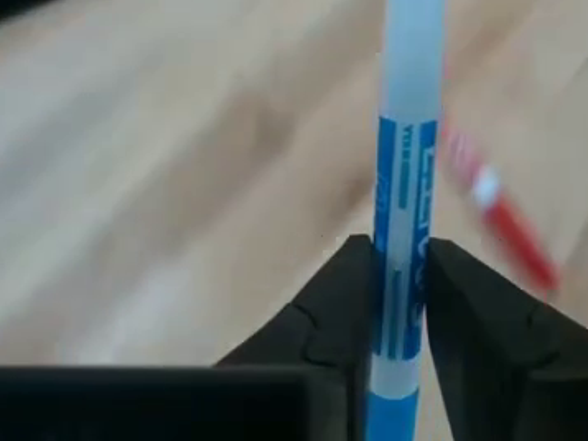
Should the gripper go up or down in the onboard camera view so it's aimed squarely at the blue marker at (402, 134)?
Go up.
